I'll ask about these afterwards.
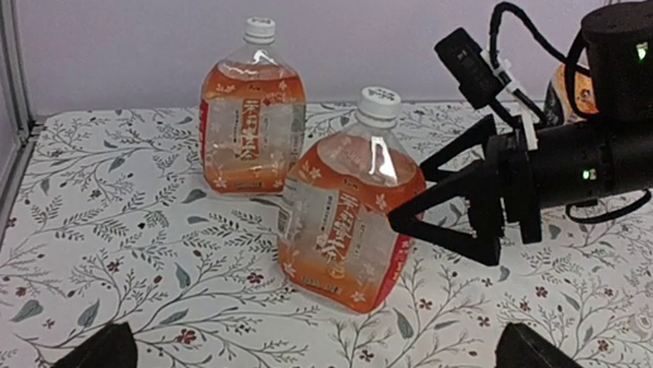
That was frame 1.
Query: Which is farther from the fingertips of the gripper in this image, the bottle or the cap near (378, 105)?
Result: The bottle.
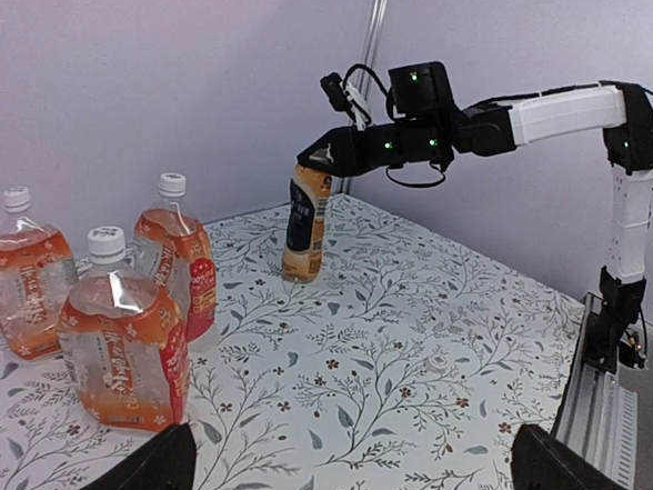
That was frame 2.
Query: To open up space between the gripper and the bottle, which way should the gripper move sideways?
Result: Right.
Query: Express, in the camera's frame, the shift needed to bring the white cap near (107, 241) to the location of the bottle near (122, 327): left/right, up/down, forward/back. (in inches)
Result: Right: 0.1 inches, down: 2.5 inches, forward: 0.5 inches.
